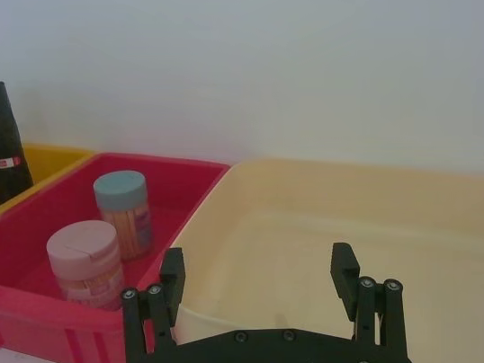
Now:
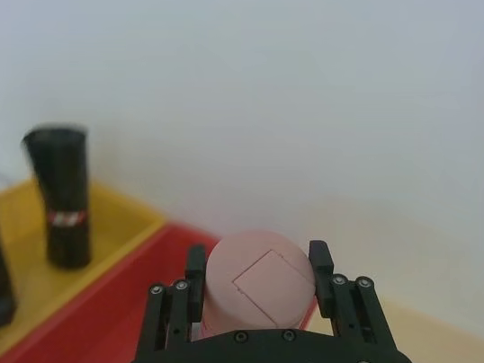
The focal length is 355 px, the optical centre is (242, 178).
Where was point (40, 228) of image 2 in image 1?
out of view
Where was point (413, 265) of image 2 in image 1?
[296, 116]
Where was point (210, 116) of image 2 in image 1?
[108, 46]
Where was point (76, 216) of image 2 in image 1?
[11, 160]
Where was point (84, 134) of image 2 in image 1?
[3, 82]
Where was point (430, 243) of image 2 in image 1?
[300, 91]
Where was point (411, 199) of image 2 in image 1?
[275, 59]
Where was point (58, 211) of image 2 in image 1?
out of view
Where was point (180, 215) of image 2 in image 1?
[110, 149]
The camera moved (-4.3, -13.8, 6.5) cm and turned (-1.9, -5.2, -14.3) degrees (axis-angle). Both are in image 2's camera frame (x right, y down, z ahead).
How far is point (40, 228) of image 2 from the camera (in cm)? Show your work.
In image 1: out of view, so can't triangulate
Depth by eye ≈ 44.3 cm
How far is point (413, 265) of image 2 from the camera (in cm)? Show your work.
In image 1: (296, 116)
Lens distortion: small
Without the rotation = (296, 116) rotated by (1.9, 5.2, 14.3) degrees = (345, 122)
Disparity in y = 122 - 265 = -143 px
Pixels from centre = 122 - 178 = -56 px
Depth = (focal length × move down - pixels from centre × move ahead) / disparity = (355 × (-13.8) - (-56) × 6.5) / (-143) = (-4899 - (-364)) / (-143) = -4535 / (-143) = 31.7 cm
